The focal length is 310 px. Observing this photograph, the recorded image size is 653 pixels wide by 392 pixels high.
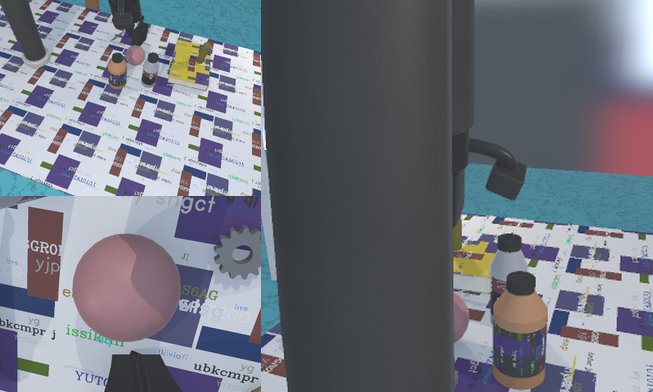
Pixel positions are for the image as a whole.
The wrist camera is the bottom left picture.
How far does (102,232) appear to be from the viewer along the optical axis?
0.710ft

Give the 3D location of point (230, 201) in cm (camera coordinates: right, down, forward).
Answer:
(6.3, -5.8, 19.7)

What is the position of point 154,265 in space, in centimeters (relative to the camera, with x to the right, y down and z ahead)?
(1.3, -1.5, 16.6)

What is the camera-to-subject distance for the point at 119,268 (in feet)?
0.53

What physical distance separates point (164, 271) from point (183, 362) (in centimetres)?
10.7

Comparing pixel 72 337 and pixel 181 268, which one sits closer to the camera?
pixel 181 268

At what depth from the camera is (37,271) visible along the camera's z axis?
0.773 ft

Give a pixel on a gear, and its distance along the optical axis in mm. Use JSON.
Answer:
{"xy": [247, 263], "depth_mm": 203}

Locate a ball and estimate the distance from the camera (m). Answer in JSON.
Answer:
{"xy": [126, 287], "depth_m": 0.160}

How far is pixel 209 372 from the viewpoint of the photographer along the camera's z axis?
0.819 feet

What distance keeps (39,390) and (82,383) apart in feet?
0.15

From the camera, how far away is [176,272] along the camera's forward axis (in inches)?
7.10

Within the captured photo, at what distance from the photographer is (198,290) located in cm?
22.4

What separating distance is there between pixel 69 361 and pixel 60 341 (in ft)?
0.07

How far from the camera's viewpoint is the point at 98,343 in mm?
254

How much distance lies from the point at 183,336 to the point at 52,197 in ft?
0.46

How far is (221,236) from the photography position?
0.20 metres
